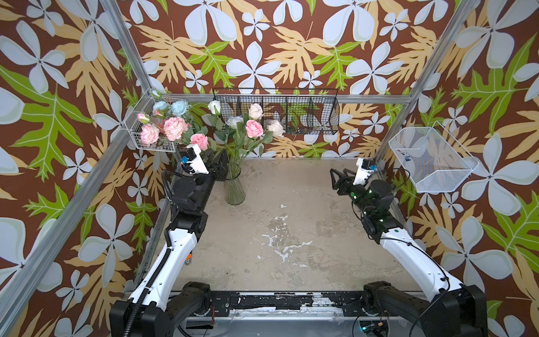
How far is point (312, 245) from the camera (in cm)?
90.5
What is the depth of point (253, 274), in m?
0.832
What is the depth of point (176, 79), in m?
0.901
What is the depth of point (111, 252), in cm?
71.8
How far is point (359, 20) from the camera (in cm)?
73.5
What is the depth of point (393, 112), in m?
1.033
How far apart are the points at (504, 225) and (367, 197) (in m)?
0.374
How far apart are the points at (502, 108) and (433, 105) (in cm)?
28.3
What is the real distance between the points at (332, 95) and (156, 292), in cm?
96.2
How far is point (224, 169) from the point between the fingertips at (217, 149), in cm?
7.6
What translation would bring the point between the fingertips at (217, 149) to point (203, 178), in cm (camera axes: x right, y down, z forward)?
-2.6, 9.6, -7.0
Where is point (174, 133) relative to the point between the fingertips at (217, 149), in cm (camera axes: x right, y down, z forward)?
-12.2, -4.1, -4.6
